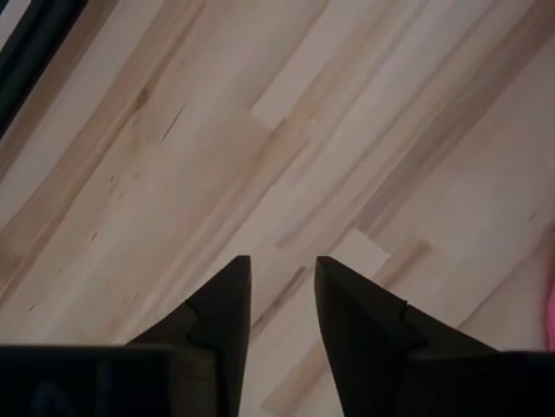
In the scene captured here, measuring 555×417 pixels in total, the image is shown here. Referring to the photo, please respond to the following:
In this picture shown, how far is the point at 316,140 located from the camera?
0.29m

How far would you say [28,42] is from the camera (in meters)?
0.24

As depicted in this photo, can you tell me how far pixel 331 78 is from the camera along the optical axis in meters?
0.28

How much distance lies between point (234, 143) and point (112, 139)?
0.295 ft

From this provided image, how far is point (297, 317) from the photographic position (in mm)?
315

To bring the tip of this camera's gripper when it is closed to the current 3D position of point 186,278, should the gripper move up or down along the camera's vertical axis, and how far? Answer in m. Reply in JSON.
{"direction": "down", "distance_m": 0.036}

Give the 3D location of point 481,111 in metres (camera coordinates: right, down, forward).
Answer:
(0.156, -0.074, 0.297)

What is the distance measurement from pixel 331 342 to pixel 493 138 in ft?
0.90

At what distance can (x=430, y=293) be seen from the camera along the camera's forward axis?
324 mm

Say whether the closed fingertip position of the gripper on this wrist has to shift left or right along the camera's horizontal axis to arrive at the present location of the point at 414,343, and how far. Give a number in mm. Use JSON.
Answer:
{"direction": "right", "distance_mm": 19}

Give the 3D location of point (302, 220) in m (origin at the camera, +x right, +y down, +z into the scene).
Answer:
(0.019, 0.010, 0.298)

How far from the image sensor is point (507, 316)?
336 mm

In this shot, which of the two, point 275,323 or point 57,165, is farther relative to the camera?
point 275,323

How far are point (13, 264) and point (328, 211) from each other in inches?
9.93

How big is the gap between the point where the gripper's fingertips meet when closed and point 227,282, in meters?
0.03

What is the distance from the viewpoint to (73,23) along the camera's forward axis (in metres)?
0.25

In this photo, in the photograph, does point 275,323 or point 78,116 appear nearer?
point 78,116

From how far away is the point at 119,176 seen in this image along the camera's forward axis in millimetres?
275

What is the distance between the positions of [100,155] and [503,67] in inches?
12.22

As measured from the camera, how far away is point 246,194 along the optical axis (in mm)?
289

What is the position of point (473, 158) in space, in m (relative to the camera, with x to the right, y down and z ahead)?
(0.154, -0.040, 0.304)

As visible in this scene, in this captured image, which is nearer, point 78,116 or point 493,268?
point 78,116

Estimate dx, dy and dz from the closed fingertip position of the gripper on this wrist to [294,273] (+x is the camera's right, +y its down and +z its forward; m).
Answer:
(0.010, 0.033, 0.197)

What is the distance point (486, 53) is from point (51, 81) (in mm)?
320
